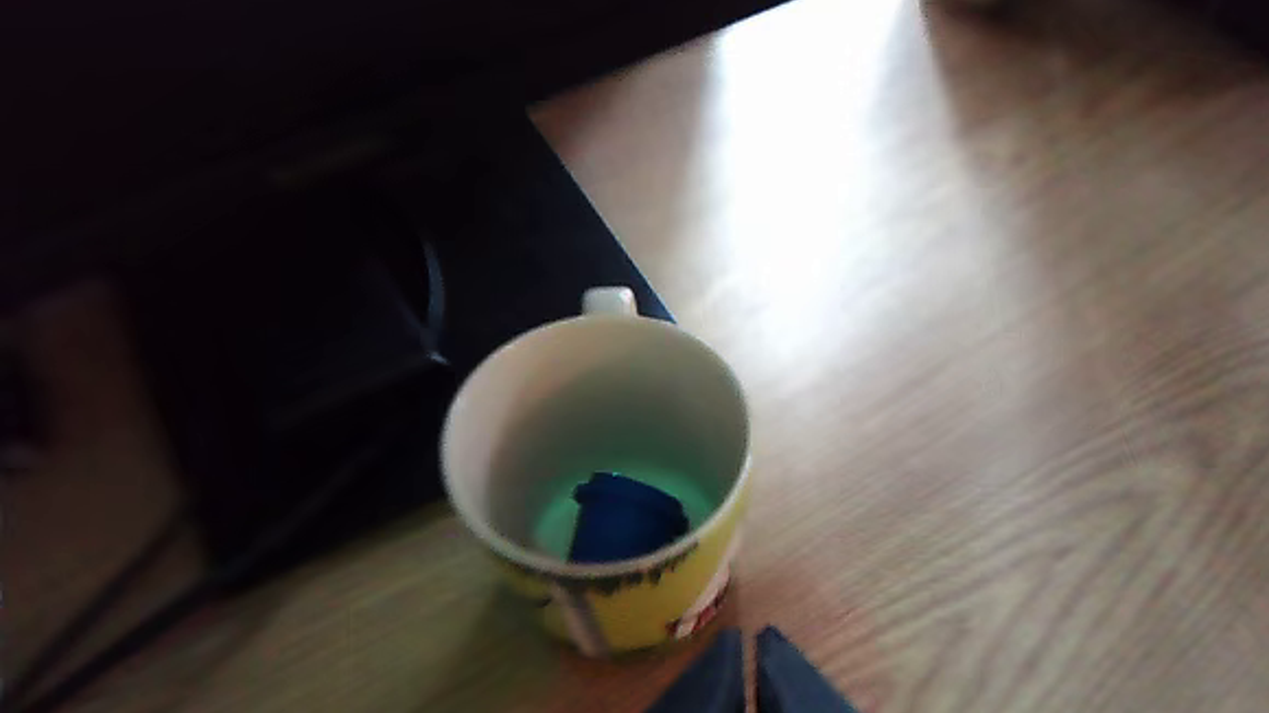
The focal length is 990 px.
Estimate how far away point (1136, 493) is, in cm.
33.1
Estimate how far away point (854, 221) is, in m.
0.404
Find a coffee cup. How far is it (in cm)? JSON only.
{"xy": [596, 480], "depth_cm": 30.4}
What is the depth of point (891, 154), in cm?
42.5
